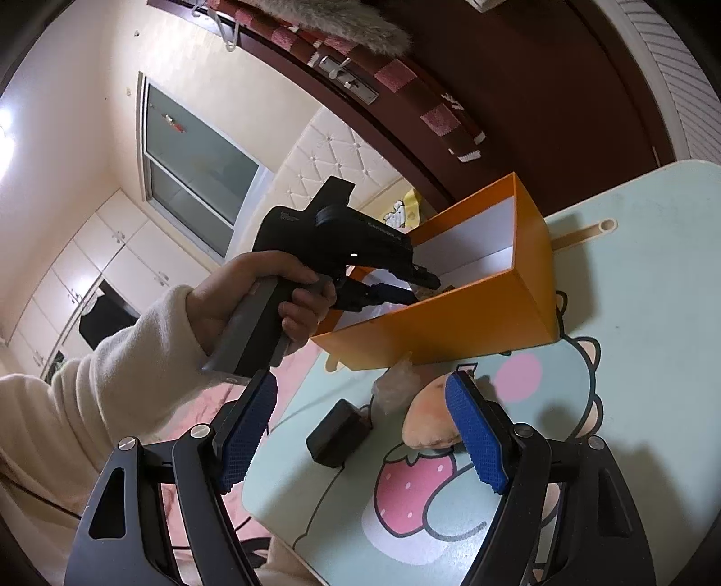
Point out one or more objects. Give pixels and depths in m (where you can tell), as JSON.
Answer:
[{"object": "black charger", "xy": [338, 433], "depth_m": 0.212}, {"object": "pale green table", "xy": [654, 316]}, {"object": "crinkled clear bag", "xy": [397, 383]}, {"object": "tan plush", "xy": [433, 419], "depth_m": 0.146}]

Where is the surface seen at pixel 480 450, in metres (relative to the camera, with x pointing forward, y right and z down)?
(0.073, 0.039, 0.047)

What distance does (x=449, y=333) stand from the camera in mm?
180

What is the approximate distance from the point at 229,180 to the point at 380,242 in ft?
4.20

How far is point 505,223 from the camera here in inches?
8.78

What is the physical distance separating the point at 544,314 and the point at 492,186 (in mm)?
128

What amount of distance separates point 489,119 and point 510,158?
12.1cm

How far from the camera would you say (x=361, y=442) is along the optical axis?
0.720ft

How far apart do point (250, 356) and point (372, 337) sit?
0.337ft

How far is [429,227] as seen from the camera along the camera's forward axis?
27.0cm

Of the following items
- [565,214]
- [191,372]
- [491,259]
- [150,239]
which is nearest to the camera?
[191,372]

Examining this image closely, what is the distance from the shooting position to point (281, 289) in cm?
19.3

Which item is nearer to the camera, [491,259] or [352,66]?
[491,259]

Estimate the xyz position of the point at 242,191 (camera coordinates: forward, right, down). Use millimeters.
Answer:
(1191, -567, -536)

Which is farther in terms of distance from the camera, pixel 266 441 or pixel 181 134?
pixel 181 134

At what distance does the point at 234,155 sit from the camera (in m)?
1.01

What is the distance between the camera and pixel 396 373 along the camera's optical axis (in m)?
0.21

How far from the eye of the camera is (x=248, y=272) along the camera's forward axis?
0.601ft
